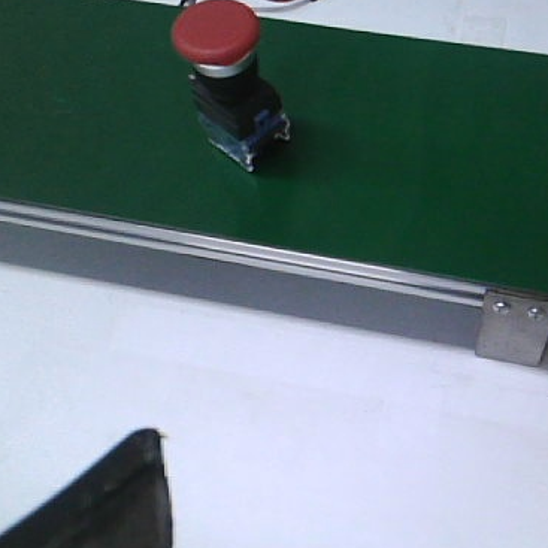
**How much space is there between your fingertips and the red dome-capped push button?**
24.8 centimetres

